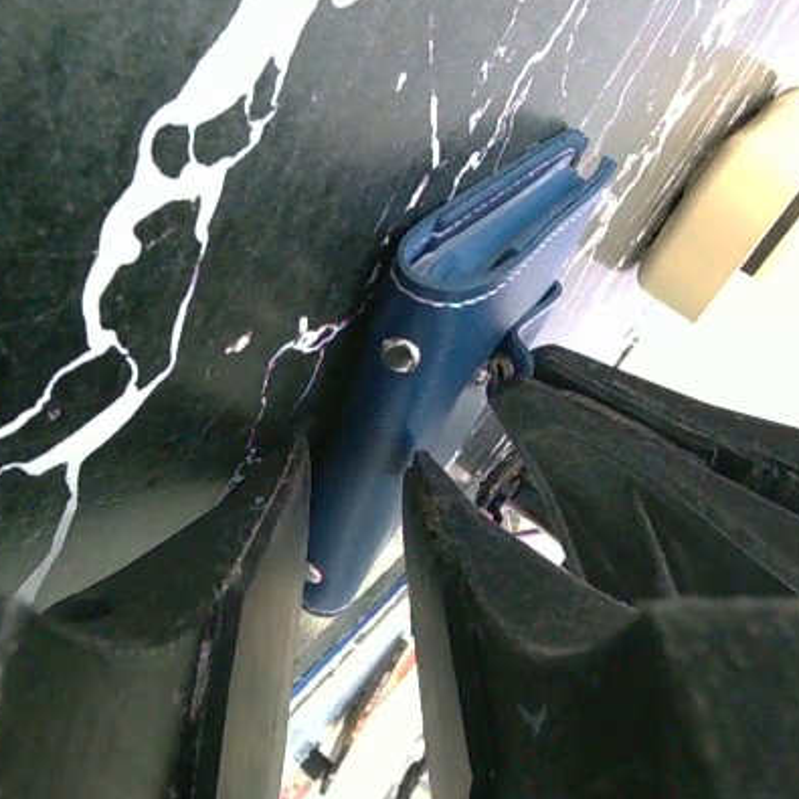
1. The wallet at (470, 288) sideways from the fingers: how far, in centimetres? Reply in plain English.
The side offset from the fingertips to the wallet works out to 1.9cm right.
2. Report the depth value at the wallet. Give it in centimetres. Reply in plain English.
The distance from the camera to the wallet comes out to 12.6cm.
